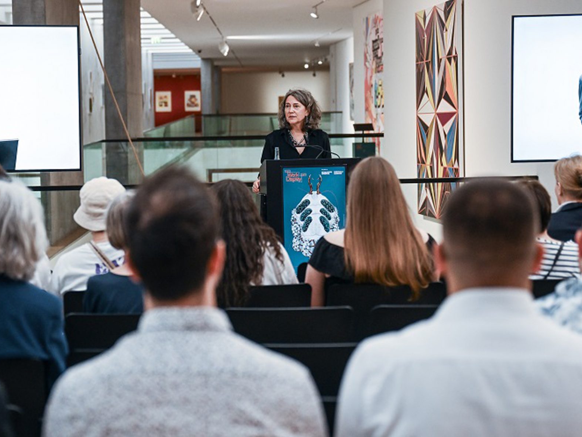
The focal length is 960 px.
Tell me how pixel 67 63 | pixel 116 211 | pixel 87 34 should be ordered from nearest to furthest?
pixel 116 211 < pixel 67 63 < pixel 87 34

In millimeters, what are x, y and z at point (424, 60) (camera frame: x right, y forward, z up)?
(1404, 10238, 1670)

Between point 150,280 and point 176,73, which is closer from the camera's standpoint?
point 150,280

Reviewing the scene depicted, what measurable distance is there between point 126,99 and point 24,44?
8759mm

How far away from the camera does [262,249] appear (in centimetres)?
329

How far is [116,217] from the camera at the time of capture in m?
3.15

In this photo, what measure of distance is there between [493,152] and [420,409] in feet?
23.5

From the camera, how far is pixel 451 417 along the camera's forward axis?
1.41m

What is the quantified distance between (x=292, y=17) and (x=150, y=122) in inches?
481

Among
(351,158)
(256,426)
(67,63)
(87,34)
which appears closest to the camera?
(256,426)

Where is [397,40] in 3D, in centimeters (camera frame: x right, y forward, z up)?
(128, 1166, 215)

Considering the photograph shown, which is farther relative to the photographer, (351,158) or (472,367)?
(351,158)

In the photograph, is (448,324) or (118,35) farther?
(118,35)

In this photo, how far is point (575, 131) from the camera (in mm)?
6177

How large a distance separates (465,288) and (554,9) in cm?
641

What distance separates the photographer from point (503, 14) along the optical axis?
8.05 meters

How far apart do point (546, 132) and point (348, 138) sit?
7993 millimetres

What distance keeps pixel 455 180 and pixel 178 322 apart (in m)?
5.76

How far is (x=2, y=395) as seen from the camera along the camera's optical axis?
134cm

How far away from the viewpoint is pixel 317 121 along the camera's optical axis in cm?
612

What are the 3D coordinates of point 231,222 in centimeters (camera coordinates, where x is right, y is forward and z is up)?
(-20, 326, -1)

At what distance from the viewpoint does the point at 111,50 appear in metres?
14.5

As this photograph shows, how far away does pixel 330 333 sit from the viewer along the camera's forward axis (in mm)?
2678
